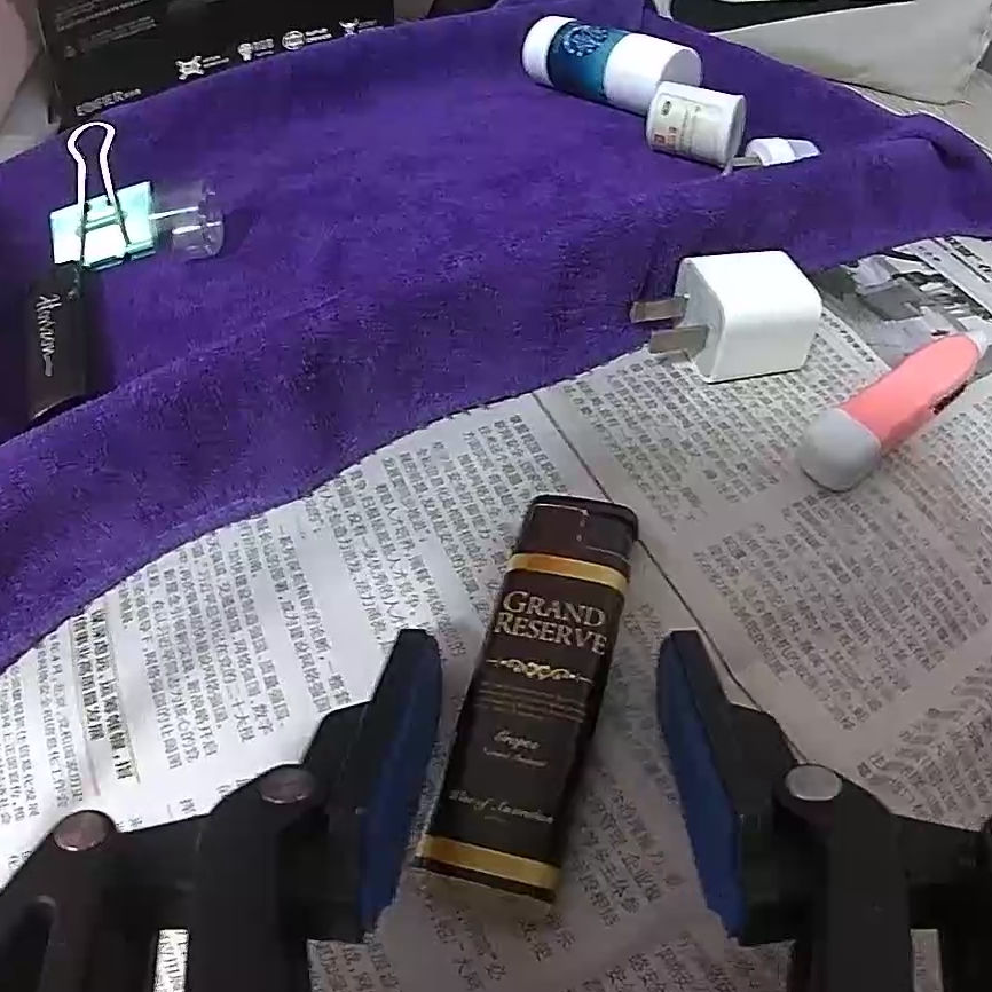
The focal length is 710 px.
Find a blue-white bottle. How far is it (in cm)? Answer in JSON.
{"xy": [606, 57], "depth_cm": 25.8}
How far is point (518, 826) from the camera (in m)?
0.098
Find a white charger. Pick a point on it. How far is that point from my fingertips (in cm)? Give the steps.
Where the fingertips would meet: at (547, 657), depth: about 13.1 cm
White charger: at (749, 315), depth: about 15.9 cm
Ahead = object depth - fingertip depth = 15.9 - 13.1 = 2.8 cm
Right of the fingertips: about 4.8 cm
Down from the fingertips: about -7.2 cm
Distance = sqrt(ahead^2 + right^2 + down^2) = sqrt(2.8^2 + 4.8^2 + (-7.2)^2) = 9.1 cm
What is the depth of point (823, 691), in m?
0.121
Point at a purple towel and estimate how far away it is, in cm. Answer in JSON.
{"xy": [377, 252], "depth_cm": 20.3}
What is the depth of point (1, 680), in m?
0.116
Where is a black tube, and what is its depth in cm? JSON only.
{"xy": [53, 338], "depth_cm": 16.5}
